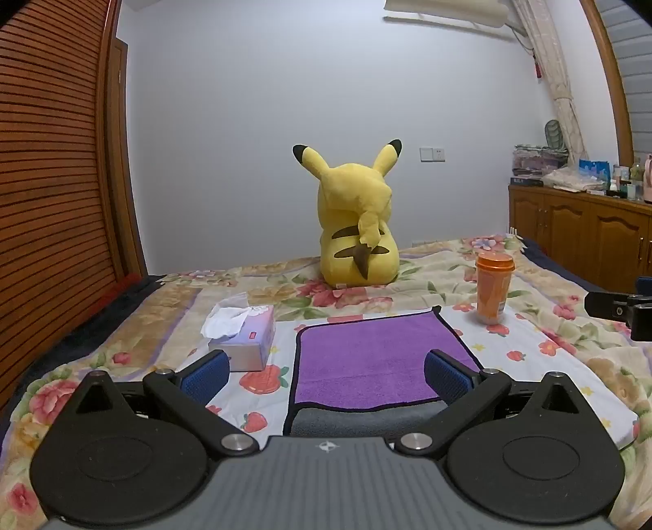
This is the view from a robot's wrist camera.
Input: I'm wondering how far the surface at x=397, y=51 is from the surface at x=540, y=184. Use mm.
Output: Approximately 1241 millimeters.
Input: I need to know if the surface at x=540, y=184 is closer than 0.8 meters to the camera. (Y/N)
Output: N
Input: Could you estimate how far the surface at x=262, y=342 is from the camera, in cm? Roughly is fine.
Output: 49 centimeters, roughly.
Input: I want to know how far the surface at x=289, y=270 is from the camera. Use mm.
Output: 1076 millimeters.
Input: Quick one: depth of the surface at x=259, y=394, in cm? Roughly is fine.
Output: Roughly 42 centimeters.
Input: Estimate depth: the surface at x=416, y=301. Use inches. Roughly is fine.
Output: Its depth is about 29 inches.
